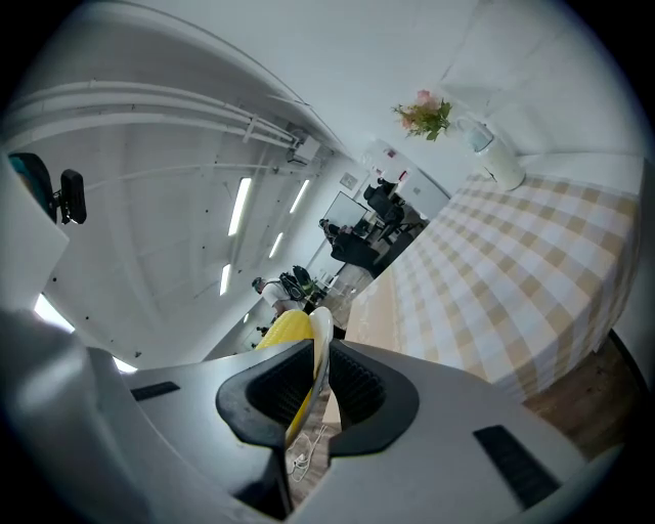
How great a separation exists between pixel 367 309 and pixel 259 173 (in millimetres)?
3346

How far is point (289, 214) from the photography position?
14.624 ft

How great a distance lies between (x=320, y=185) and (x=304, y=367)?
189.77 inches

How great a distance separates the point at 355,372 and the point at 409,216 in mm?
3109

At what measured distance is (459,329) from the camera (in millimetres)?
214

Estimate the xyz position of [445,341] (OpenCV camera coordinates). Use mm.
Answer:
(221, 147, 223)

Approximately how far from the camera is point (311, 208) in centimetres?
444.1

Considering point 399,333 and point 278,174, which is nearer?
point 399,333

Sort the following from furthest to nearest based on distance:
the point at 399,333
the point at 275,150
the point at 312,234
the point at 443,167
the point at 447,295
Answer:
the point at 312,234, the point at 275,150, the point at 443,167, the point at 399,333, the point at 447,295

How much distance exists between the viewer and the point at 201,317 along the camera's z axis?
137.16 inches

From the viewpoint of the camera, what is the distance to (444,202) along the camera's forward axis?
1.10 metres

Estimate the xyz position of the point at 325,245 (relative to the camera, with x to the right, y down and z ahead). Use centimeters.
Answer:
(1.6, -47.7, 447.9)

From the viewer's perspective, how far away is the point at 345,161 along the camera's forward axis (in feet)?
13.14

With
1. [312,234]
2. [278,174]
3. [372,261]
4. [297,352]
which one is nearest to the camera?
[297,352]

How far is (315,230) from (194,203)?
310.3 centimetres

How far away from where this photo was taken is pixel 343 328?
2.47m

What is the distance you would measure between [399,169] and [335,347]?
4.918 feet

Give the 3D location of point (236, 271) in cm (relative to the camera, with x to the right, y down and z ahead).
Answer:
(-268.5, 31.1, 432.9)

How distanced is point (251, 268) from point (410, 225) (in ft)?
15.23

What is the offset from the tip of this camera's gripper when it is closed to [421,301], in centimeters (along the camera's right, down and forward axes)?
(25.6, 5.1, 25.3)

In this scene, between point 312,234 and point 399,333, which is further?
point 312,234

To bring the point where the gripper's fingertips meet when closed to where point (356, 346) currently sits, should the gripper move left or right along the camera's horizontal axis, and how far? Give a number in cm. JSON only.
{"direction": "right", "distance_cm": 2.7}

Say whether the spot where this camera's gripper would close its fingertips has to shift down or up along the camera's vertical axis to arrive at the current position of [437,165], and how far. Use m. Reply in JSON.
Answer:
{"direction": "up", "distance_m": 0.662}

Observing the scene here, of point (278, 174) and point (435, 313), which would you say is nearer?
point (435, 313)

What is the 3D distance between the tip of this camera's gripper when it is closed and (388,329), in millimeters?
380

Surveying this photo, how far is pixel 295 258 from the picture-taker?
4734 mm

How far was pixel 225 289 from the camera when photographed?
350.5 centimetres
